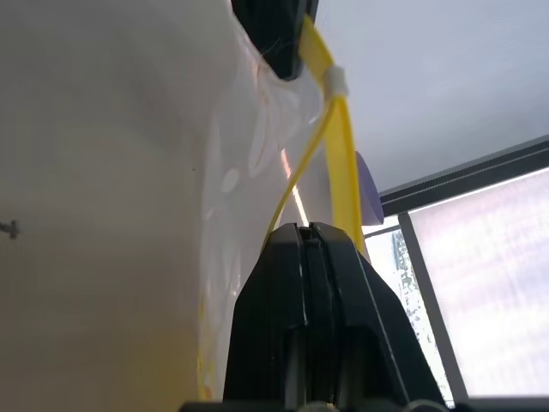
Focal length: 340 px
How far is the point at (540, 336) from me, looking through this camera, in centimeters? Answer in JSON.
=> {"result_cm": 71.4}
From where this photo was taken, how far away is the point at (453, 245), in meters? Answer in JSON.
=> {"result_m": 0.828}
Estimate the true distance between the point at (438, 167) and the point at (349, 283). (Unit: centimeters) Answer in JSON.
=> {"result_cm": 95.8}
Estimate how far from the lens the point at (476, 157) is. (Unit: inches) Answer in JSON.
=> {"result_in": 34.5}
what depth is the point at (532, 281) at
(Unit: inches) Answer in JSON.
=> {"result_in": 29.5}
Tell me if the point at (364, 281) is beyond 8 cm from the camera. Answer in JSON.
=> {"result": false}
